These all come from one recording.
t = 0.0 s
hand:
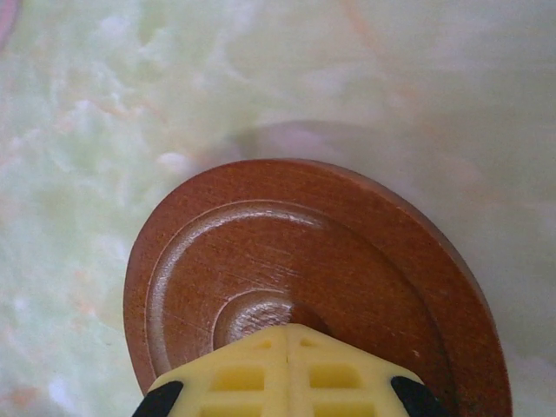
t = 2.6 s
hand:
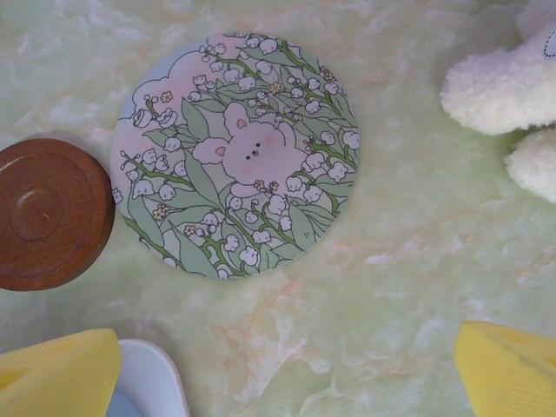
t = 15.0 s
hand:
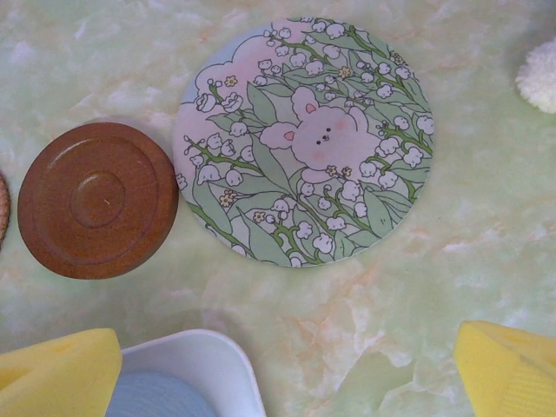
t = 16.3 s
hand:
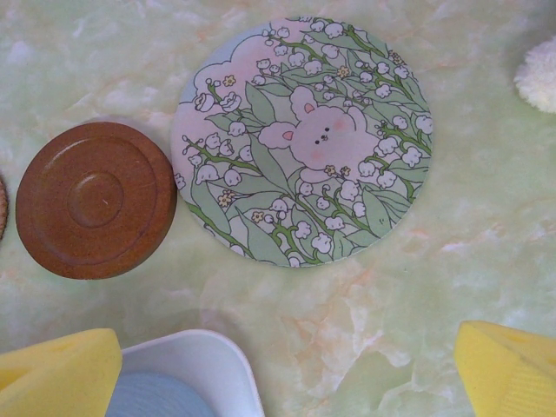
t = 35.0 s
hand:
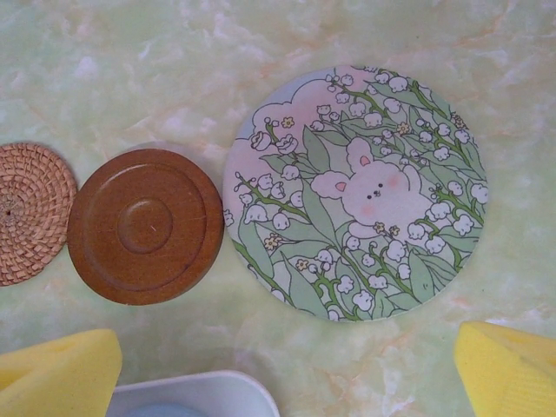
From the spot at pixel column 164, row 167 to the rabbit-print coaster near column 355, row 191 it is 13.5 cm.
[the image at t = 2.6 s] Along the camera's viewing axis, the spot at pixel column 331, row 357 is 21.4 cm out.
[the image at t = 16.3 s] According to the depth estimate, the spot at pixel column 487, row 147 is 22.3 cm from the camera.
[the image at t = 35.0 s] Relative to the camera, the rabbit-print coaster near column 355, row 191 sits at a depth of 23.1 cm.
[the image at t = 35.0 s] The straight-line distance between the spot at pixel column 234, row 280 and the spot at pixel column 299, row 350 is 6.3 cm.
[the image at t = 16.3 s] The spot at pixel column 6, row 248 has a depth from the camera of 23.5 cm.
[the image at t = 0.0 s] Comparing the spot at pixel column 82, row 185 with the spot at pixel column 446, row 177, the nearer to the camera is the spot at pixel column 446, row 177.
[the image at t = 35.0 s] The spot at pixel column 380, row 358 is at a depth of 21.2 cm.
